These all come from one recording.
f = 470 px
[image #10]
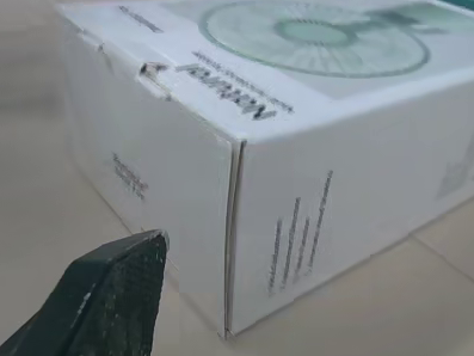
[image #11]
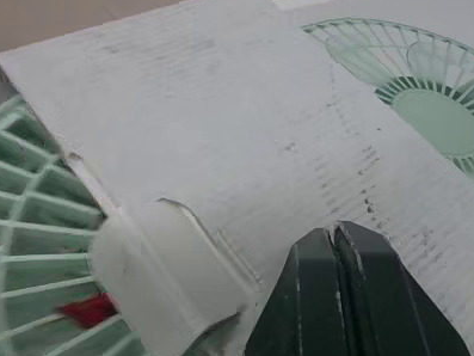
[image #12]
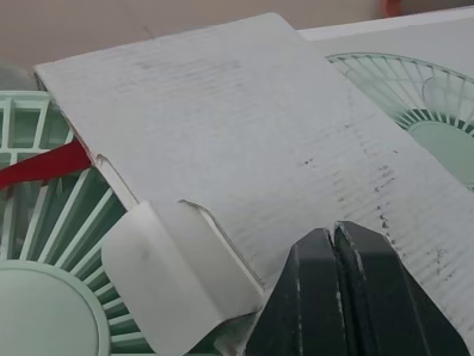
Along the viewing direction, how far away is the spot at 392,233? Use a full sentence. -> In this image, the depth of the spot at 392,233 is roughly 10.8 centimeters.
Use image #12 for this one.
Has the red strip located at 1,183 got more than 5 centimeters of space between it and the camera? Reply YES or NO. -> YES
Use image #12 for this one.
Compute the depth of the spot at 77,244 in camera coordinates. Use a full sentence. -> The distance from the camera to the spot at 77,244 is 10.3 centimeters.
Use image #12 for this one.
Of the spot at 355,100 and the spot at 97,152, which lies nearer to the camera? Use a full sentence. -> Measured from the camera, the closer of the spot at 355,100 and the spot at 97,152 is the spot at 97,152.
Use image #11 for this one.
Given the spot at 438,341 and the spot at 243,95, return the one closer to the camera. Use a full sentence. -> Looking at the spot at 438,341 and the spot at 243,95, the camera sits closer to the spot at 438,341.
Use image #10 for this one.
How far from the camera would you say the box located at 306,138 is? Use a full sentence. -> In camera coordinates, the box located at 306,138 has a depth of 15.9 centimeters.
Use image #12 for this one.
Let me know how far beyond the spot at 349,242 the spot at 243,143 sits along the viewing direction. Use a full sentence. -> Relative to the spot at 349,242, the spot at 243,143 is further back by 3.4 centimeters.
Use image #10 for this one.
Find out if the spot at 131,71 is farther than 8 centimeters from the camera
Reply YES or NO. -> YES
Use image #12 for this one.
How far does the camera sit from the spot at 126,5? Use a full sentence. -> The image puts the spot at 126,5 at a depth of 33.3 centimeters.
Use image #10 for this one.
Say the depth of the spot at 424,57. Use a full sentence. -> The distance from the camera to the spot at 424,57 is 23.2 centimeters.
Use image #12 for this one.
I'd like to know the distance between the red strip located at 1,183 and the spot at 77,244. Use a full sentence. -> The straight-line distance between the red strip located at 1,183 and the spot at 77,244 is 2.3 centimeters.
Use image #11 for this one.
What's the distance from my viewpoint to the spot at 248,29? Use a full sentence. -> The spot at 248,29 has a depth from the camera of 15.0 centimeters.
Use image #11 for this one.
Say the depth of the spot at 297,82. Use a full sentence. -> The spot at 297,82 appears at a camera distance of 13.6 centimeters.
